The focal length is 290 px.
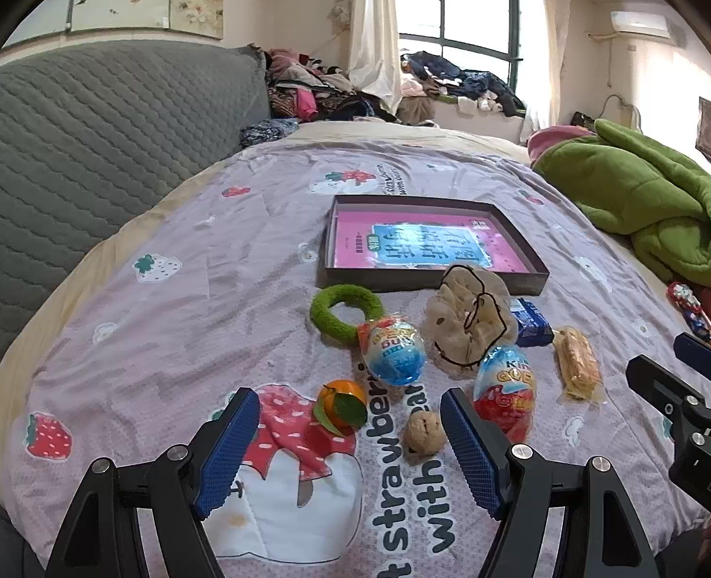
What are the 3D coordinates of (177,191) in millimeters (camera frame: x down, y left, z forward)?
(-281, 488, 682)

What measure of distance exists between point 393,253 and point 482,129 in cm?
283.8

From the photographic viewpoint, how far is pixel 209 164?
36.54 inches

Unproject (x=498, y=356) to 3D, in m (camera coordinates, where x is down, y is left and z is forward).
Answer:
(0.048, -0.106, 0.197)

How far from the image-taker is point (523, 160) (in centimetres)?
105.3

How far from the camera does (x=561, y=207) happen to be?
597mm

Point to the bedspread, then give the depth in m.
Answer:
(176, 350), 0.255 m

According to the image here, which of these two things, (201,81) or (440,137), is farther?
(440,137)

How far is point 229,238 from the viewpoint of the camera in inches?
17.18

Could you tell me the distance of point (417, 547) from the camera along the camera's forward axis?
130 millimetres

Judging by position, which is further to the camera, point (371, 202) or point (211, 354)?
point (371, 202)

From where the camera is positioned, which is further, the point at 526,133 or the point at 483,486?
the point at 526,133

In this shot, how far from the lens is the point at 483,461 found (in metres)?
0.068

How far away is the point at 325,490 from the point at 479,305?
0.209m

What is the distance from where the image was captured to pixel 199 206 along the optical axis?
0.550 meters

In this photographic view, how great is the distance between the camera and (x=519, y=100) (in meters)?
2.334

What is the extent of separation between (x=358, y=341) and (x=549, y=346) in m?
0.211

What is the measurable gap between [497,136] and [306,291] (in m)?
3.046
